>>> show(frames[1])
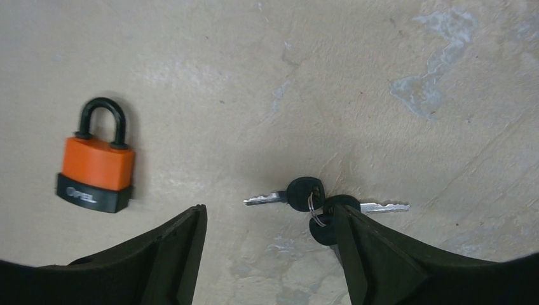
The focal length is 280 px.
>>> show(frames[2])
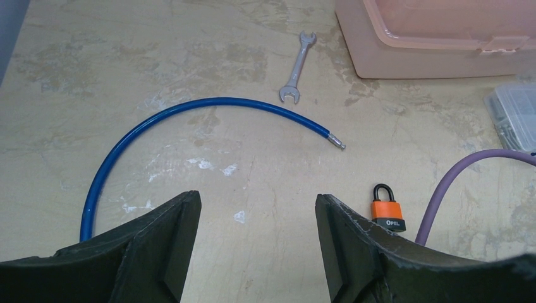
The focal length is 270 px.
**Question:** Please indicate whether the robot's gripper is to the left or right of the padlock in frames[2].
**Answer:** left

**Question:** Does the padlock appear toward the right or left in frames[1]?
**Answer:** left

